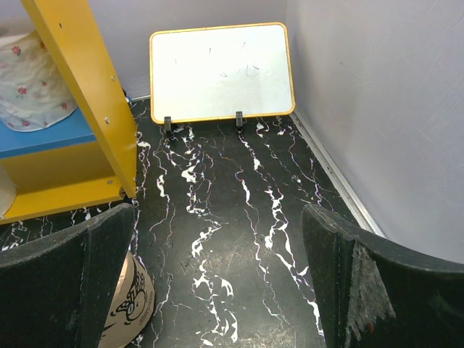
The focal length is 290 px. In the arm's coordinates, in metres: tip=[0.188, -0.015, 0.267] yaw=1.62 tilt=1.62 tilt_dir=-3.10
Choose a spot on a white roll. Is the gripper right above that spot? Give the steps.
White roll: pixel (36, 97)
Going straight down, the gripper lands at: (241, 335)
Error right in the picture ~ -0.250 m
Error up in the picture ~ 0.245 m
Picture right, in the arm's axes = (cos(yaw), sin(yaw)) = (cos(1.62), sin(1.62)) = (-0.049, 0.999)
Picture up, in the arm's axes = (-sin(yaw), cos(yaw)) = (-0.999, -0.049)
Move = error right * picture right + error up * picture up = -0.250 * (-0.049, 0.999) + 0.245 * (-0.999, -0.049) = (-0.233, -0.262) m
Goal = tip + move = (0.188, -0.015) + (-0.233, -0.262) = (-0.045, -0.277) m
Distance to move = sqrt((-0.233)**2 + (-0.262)**2) = 0.351 m
Lined up (within 0.02 m)? 0.351 >= 0.02, so no
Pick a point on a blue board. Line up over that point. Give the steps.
Blue board: pixel (73, 130)
Going straight down, the gripper lands at: (241, 335)
Error right in the picture ~ -0.217 m
Error up in the picture ~ 0.229 m
Picture right, in the arm's axes = (cos(yaw), sin(yaw)) = (cos(1.62), sin(1.62)) = (-0.049, 0.999)
Picture up, in the arm's axes = (-sin(yaw), cos(yaw)) = (-0.999, -0.049)
Move = error right * picture right + error up * picture up = -0.217 * (-0.049, 0.999) + 0.229 * (-0.999, -0.049) = (-0.218, -0.228) m
Goal = tip + move = (0.188, -0.015) + (-0.218, -0.228) = (-0.030, -0.243) m
Distance to move = sqrt((-0.218)**2 + (-0.228)**2) = 0.315 m
Lined up before the move (within 0.02 m)? 0.315 >= 0.02, so no
